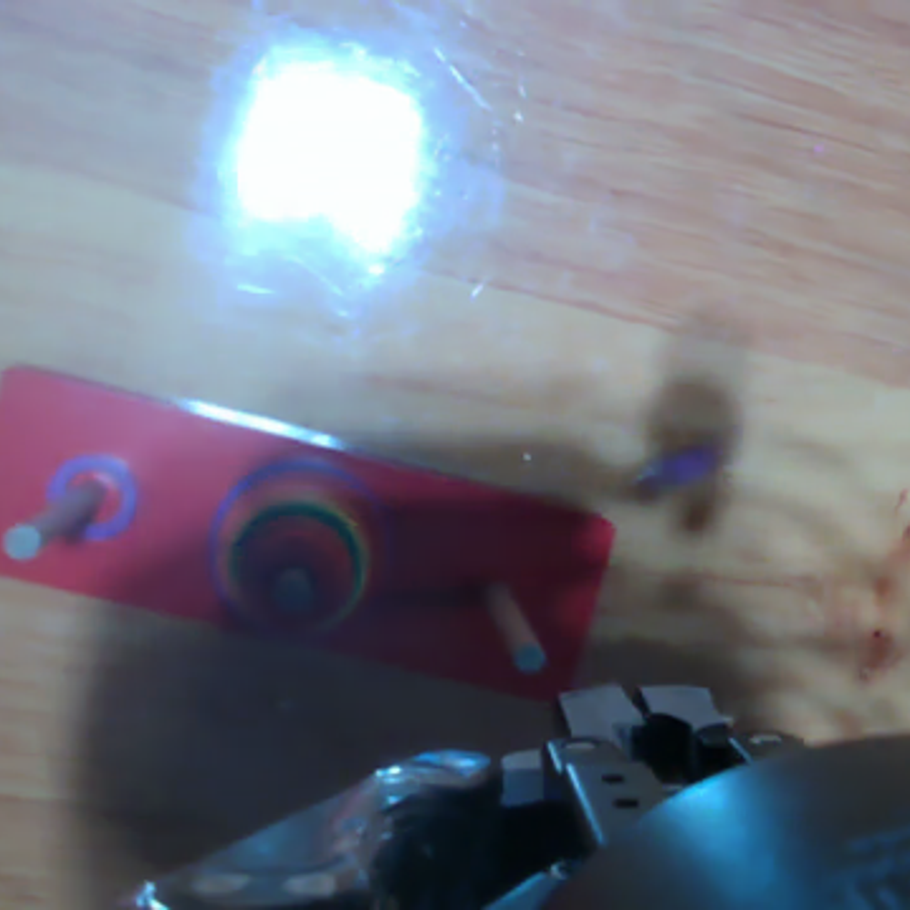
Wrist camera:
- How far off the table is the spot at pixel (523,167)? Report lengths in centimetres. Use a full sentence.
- The spot at pixel (523,167) is 0.0 centimetres above the table.
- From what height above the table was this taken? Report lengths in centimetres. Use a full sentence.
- The camera is 33.2 centimetres above the table.
